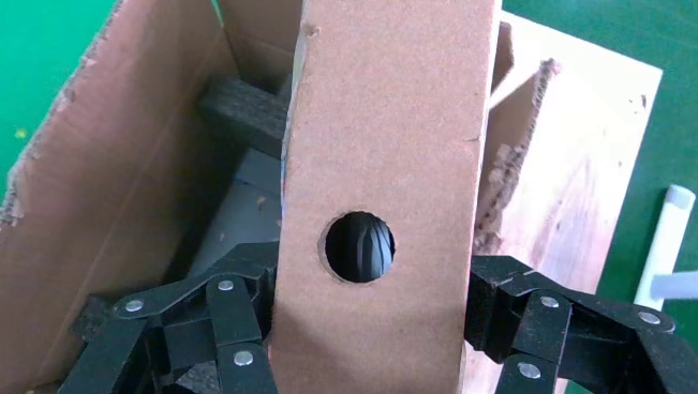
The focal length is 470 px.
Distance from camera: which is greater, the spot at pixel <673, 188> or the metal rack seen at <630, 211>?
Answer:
Not in the image.
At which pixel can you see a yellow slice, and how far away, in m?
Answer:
Not in view.
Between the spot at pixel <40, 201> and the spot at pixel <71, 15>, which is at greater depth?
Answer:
spot at pixel <71, 15>
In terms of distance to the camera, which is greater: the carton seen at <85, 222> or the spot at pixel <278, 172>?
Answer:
spot at pixel <278, 172>
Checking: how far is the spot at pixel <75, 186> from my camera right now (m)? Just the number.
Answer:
0.353
